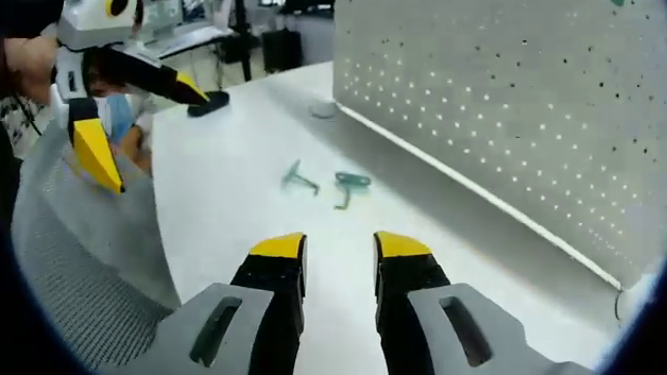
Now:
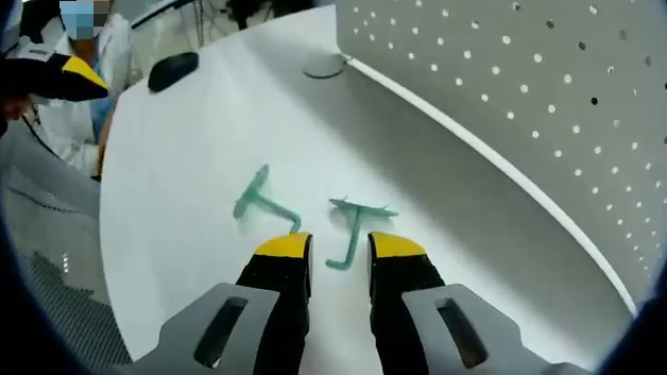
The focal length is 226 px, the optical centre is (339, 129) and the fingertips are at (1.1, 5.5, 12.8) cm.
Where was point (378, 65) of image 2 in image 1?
[361, 111]
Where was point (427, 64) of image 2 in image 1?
[401, 115]
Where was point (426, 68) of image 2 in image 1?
[400, 118]
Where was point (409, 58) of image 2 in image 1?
[389, 111]
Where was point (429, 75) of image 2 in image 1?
[403, 123]
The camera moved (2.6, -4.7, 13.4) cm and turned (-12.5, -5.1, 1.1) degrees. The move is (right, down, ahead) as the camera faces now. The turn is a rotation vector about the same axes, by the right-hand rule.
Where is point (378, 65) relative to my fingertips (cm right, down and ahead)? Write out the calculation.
In image 1: (361, 111)
Lens distortion: small
With the camera's turn undone = (361, 111) rotated by (12.5, 5.1, -1.1) degrees = (382, 58)
Shift in y = 58 - 65 = -7 px, too small to triangulate
Depth by eye: about 23.6 cm
Right of the camera: about 4.2 cm
Down from the camera: about -7.0 cm
Offset = (right, down, depth) - fingertips = (4.2, -7.0, 23.6) - (1.1, 5.5, 12.8) = (3.1, -12.5, 10.8) cm
Between the fingers? no
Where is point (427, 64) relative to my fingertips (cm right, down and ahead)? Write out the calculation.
In image 1: (401, 115)
Lens distortion: too large to triangulate
Depth by eye: about 18.3 cm
Right of the camera: about 7.7 cm
Down from the camera: about -5.8 cm
Offset = (right, down, depth) - fingertips = (7.7, -5.8, 18.3) - (1.1, 5.5, 12.8) = (6.6, -11.3, 5.5) cm
Between the fingers? no
